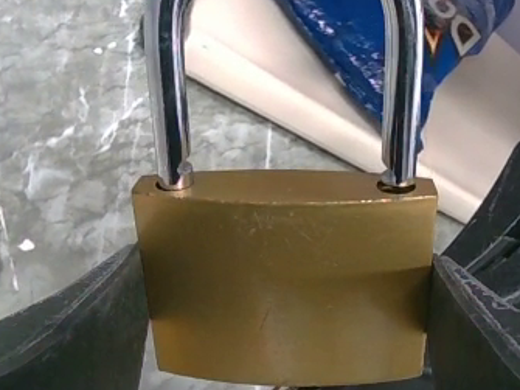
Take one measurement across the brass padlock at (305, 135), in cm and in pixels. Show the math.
Actual size ≈ 5.4 cm
Endpoints: (154, 125), (416, 143)
Apparent size = √((416 - 154)² + (143 - 125)²) = 263 px
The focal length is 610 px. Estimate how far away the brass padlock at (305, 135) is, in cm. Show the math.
Distance from the camera = focal length · actual size / apparent size = 610 · 5.4 / 263 = 12.5 cm
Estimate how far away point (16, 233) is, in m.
0.286
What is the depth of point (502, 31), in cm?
71.0
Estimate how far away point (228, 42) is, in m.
0.371
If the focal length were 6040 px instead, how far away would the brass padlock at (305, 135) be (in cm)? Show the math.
Distance from the camera = focal length · actual size / apparent size = 6040 · 5.4 / 263 = 124.0 cm
